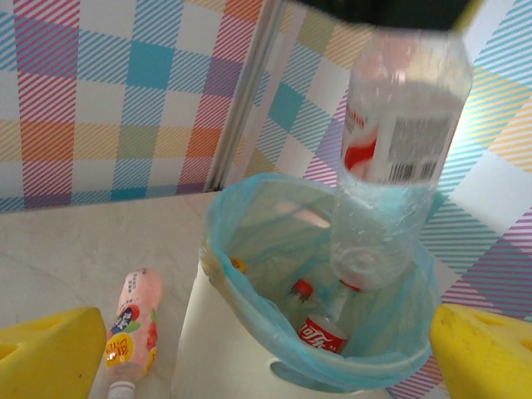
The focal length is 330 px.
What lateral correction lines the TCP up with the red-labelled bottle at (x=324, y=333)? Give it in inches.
The arm's lateral step to align the jaws with the red-labelled bottle at (x=324, y=333) is 3.2 inches right.
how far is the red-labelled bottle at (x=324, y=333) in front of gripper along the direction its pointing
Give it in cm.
Measured along the approach axis, the fingertips are short of the red-labelled bottle at (x=324, y=333) by 24.3 centimeters.
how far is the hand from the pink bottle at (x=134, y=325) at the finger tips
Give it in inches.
The straight-line distance between the gripper tips and the pink bottle at (x=134, y=325) is 16.9 inches.
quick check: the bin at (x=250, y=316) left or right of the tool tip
With the gripper as reference, the bin at (x=250, y=316) sits to the left.
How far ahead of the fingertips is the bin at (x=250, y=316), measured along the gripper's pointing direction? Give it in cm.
Only counting the approach direction, the bin at (x=250, y=316) is forward of the fingertip plane by 12.2 centimeters.
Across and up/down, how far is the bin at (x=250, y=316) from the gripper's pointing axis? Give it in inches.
To center the bin at (x=250, y=316) on the tool axis, the gripper moves 0.4 inches left and 4.8 inches down.
